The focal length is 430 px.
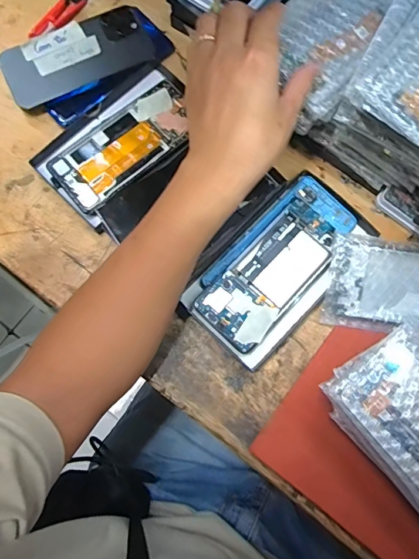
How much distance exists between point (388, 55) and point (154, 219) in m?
0.225

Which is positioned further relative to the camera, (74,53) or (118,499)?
(74,53)

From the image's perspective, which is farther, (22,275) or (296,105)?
(22,275)

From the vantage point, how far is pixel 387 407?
0.339 meters

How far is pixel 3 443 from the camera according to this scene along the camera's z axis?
11.67 inches

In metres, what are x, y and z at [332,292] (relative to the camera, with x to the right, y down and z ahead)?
(0.118, 0.012, 0.409)

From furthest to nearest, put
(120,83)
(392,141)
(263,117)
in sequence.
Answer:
(120,83), (392,141), (263,117)

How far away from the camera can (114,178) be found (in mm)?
438

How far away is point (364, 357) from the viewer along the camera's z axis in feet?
1.159

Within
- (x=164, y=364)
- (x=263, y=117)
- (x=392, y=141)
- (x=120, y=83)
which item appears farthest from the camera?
(x=120, y=83)

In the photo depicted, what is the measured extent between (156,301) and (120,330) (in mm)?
37

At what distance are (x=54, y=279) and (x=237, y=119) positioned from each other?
235 millimetres

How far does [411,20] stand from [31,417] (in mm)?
427

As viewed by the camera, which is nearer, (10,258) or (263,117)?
(263,117)

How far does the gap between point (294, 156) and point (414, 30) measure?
0.505 ft

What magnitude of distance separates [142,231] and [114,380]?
126 millimetres

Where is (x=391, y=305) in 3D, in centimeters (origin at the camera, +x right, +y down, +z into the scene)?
(17.4, 2.4, 40.8)

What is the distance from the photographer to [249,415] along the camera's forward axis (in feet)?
1.305

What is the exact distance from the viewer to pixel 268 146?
1.063 ft

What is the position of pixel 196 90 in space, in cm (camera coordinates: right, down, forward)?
(-1.0, -15.0, 33.9)

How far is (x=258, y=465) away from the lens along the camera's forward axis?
386mm

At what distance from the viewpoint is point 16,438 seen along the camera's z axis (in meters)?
0.302

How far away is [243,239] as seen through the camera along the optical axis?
0.428 m
